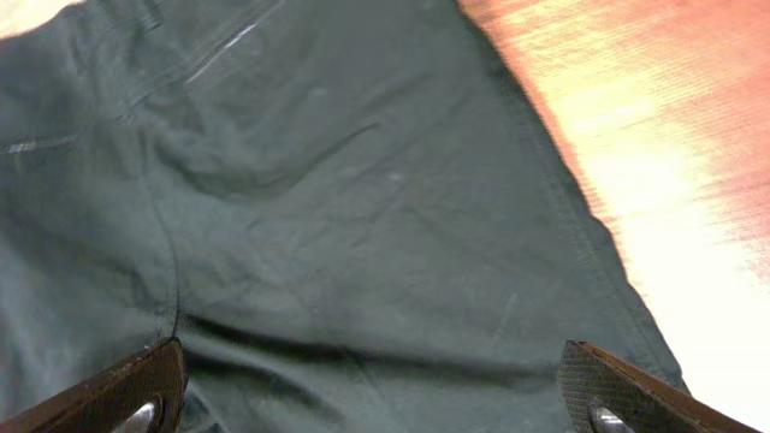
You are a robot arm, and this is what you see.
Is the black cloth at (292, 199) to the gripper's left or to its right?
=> Left.
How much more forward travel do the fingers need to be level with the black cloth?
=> 20.2 cm.
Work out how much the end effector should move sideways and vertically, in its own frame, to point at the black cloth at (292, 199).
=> 6.8 cm left; 4.1 cm down.
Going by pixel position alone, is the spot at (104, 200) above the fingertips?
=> Yes.
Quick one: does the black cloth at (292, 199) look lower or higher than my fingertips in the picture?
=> Higher.
